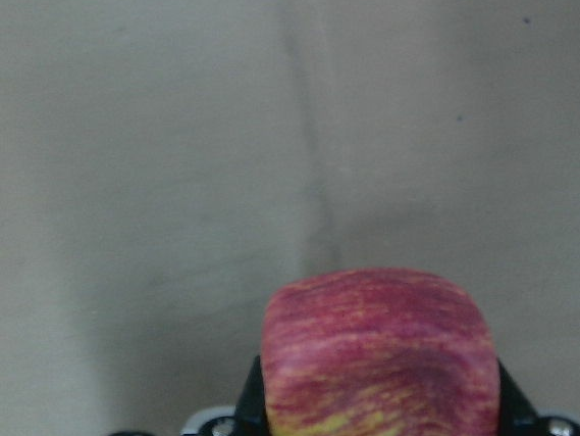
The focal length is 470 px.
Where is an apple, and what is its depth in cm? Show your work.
Location: (379, 362)
Opposite edges: (262, 369), (497, 369)
Size in pixels = 497 - 262 = 235 px
Physical size: about 6.3 cm
Depth = focal length * physical size / size in pixels = 470 * 6.3 / 235 = 12.6 cm
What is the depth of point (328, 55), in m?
0.179
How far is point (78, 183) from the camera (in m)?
0.180
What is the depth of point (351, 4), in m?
0.178
